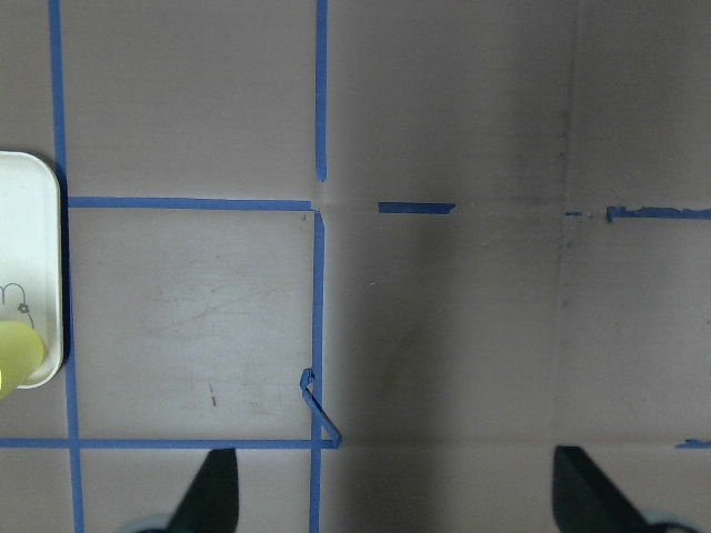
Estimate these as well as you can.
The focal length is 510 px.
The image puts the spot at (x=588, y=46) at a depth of 48.2 centimeters.
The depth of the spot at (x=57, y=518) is 51.8 centimeters.
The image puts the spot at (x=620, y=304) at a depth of 51.4 centimeters.
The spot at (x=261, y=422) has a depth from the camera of 51.4 centimeters.
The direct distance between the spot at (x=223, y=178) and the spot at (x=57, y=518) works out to 38.5 centimeters.
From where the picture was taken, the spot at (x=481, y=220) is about 49.8 centimeters away.
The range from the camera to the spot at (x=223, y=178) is 48.3 centimeters.
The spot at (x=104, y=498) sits 51.8 centimeters from the camera.
